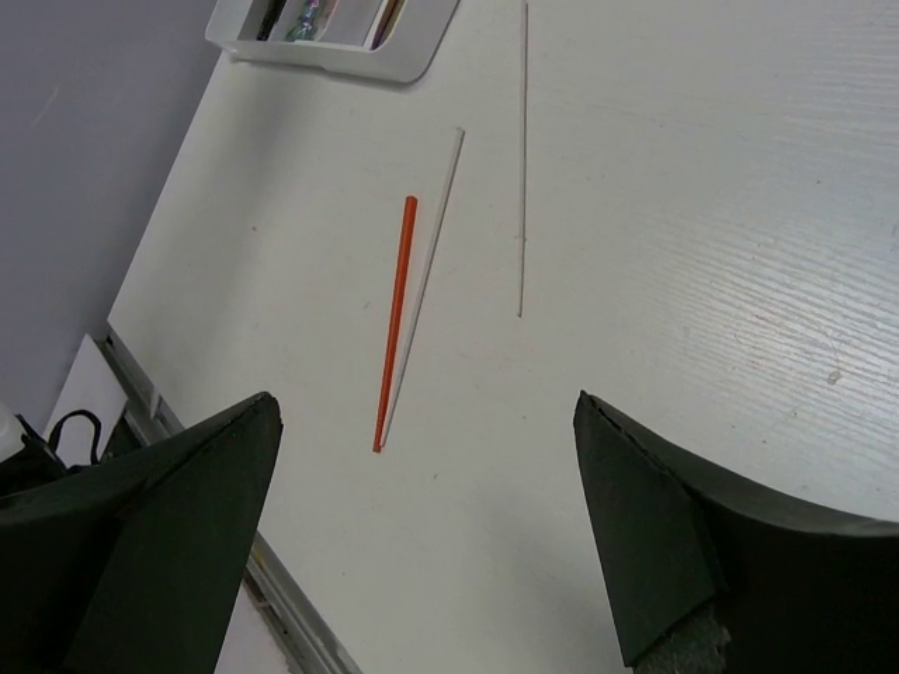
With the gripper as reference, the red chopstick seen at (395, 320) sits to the left.
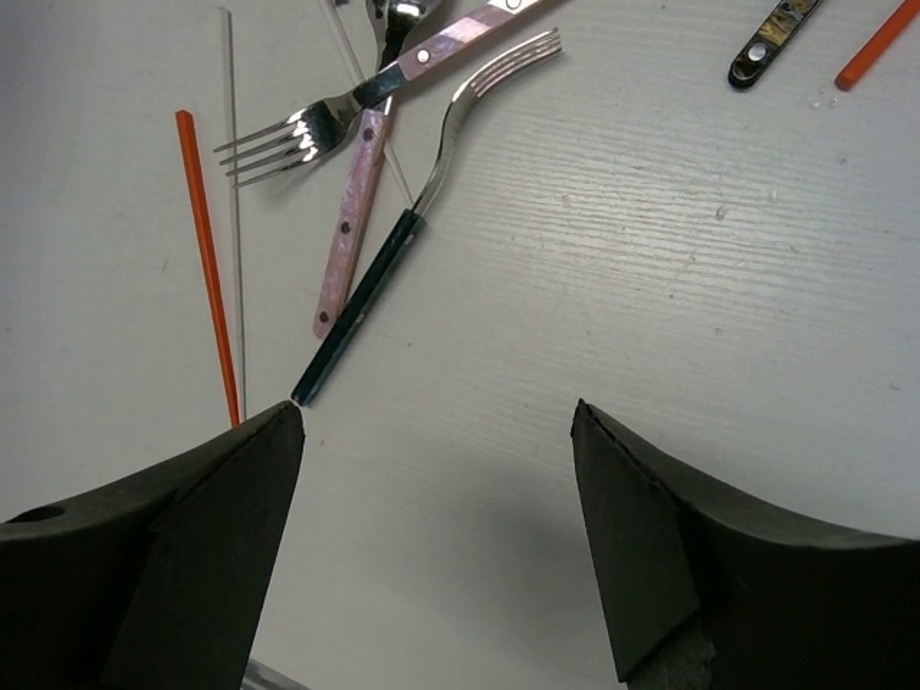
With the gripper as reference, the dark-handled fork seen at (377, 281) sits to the left.
